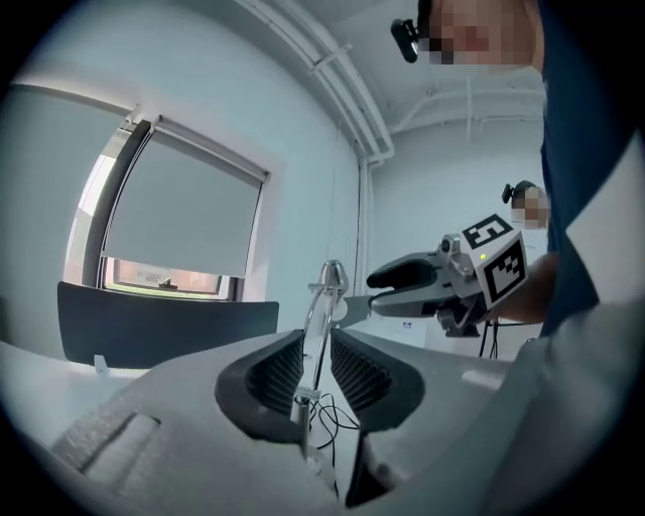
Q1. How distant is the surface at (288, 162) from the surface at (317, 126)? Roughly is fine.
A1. That's roughly 67 cm.

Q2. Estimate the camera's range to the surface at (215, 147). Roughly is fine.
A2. The camera is 63 cm from the surface at (215, 147).

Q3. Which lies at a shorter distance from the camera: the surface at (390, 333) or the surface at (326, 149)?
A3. The surface at (390, 333).

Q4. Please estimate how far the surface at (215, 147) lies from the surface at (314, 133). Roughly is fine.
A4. That's roughly 85 cm.

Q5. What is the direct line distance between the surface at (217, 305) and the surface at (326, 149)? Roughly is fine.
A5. Around 144 cm, point to point.

